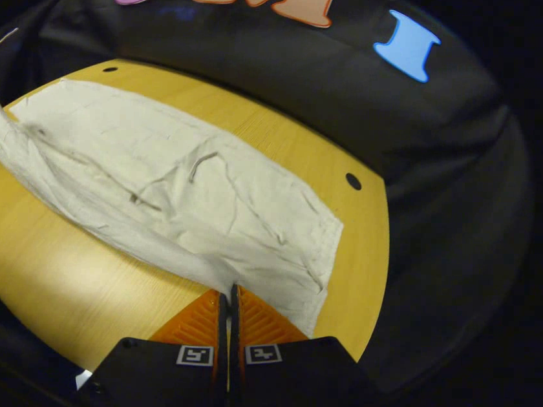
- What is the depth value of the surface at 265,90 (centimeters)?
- Roughly 46.6 centimeters from the viewpoint.
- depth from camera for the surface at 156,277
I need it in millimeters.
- 186 millimeters from the camera.
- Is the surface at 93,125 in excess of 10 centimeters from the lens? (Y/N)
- Y
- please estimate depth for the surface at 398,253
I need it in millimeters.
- I'd say 666 millimeters.
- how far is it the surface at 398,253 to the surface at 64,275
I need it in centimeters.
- Estimated: 90.9 centimeters.
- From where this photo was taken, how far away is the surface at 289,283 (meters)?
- Close to 0.249 meters.
